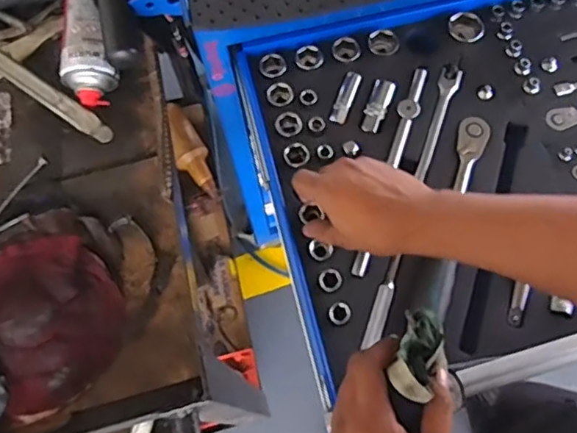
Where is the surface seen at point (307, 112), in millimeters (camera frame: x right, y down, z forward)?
(21, -115, 634)

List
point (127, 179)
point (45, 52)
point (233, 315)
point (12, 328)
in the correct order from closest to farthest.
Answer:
1. point (12, 328)
2. point (127, 179)
3. point (45, 52)
4. point (233, 315)

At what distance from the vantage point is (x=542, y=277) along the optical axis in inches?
16.32

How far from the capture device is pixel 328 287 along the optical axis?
56.6cm

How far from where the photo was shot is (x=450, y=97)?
25.04 inches

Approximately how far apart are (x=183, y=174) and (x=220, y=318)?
1.122ft

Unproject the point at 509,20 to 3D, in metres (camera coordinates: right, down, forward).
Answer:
(0.263, -0.231, 0.659)

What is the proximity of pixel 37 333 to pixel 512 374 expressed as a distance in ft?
1.49

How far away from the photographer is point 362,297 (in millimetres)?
570

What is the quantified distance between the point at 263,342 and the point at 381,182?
3.203 feet

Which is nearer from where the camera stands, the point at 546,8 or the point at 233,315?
the point at 546,8

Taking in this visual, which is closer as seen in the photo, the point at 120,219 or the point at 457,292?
the point at 457,292

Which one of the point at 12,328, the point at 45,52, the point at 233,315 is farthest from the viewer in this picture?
the point at 233,315

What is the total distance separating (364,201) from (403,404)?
15.9cm

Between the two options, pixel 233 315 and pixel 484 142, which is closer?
pixel 484 142

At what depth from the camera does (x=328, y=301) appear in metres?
0.56

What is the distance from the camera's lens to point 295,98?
2.083 ft

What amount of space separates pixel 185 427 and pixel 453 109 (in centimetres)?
42.2

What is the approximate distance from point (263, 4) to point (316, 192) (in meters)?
0.21

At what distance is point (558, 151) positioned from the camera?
2.012ft

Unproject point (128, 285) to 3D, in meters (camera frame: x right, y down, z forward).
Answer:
(-0.168, 0.070, 0.656)

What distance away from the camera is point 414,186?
0.49m

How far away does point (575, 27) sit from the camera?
66.3cm
